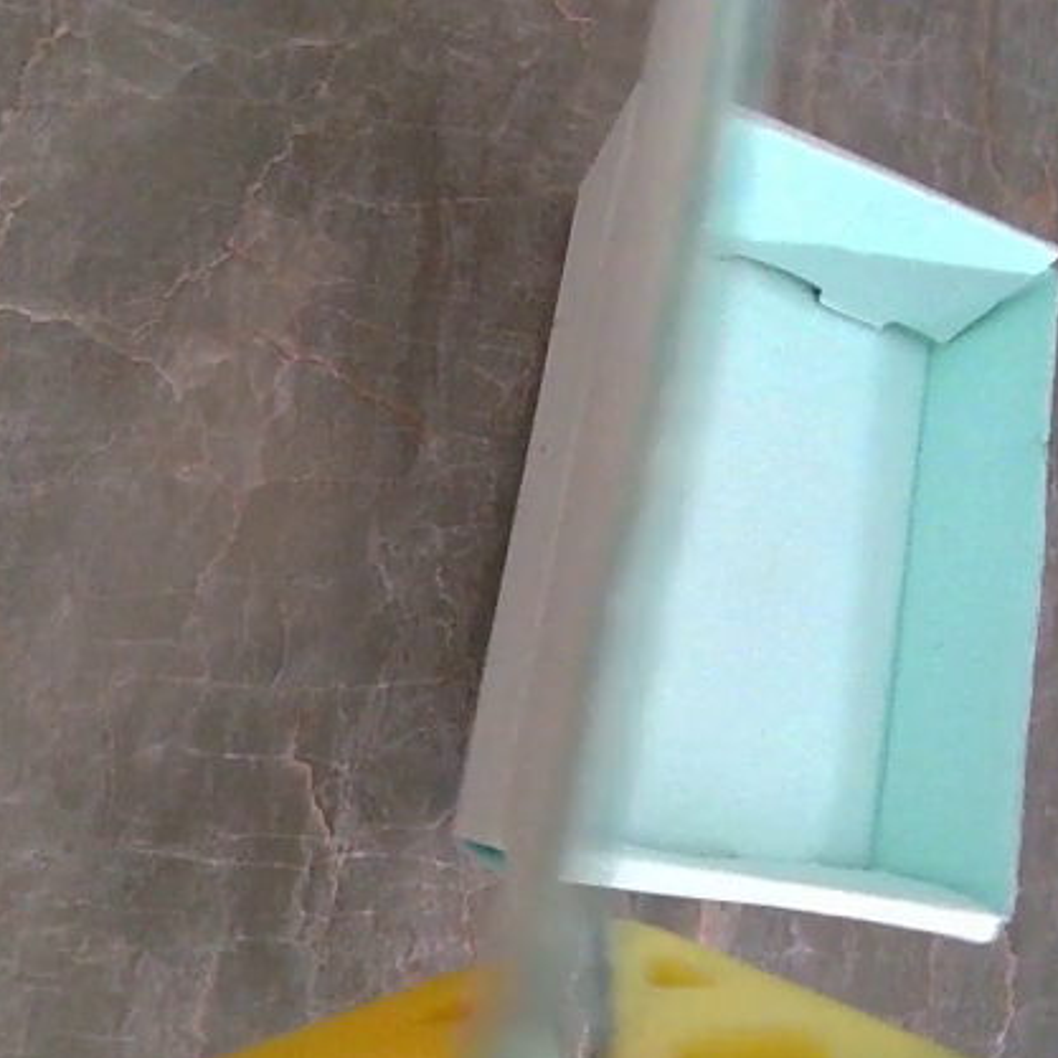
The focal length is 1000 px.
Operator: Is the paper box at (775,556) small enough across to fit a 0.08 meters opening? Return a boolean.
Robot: false
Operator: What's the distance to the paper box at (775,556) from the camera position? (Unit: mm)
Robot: 232 millimeters
